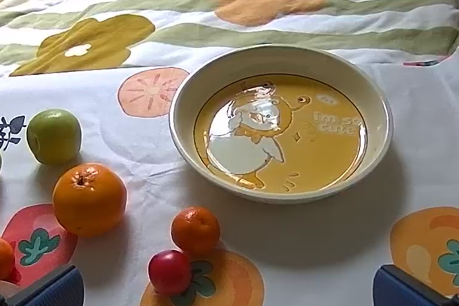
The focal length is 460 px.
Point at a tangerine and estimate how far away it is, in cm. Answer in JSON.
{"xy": [88, 195], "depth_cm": 33.5}
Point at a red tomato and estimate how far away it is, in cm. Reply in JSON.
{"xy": [169, 269], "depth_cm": 31.5}
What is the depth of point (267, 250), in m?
0.345
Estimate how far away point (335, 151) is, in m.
0.398
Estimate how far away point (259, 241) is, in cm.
35.1
